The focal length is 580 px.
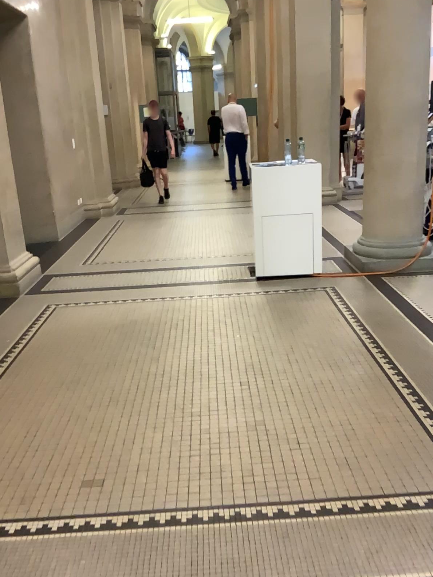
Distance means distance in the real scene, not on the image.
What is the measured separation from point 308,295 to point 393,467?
2374mm

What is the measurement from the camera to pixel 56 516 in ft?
7.27

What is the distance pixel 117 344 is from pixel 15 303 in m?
1.47

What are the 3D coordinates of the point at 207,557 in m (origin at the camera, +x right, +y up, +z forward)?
(-0.03, -0.91, 1.97)

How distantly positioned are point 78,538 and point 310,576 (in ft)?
2.72

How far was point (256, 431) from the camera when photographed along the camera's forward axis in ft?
8.96

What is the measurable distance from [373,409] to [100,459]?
132 centimetres

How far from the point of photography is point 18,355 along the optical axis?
3803mm

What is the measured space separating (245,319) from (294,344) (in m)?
0.59

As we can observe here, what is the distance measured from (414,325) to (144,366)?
1820mm

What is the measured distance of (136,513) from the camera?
221cm

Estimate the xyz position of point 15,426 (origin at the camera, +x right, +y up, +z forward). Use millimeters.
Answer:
(-999, -688, 2908)

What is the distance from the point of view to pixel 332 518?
2120 millimetres

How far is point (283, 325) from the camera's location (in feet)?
13.4

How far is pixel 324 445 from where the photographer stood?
102 inches

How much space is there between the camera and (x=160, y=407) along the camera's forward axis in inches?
119

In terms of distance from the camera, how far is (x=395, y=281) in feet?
16.0

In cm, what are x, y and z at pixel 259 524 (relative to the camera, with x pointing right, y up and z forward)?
(15, -85, 211)
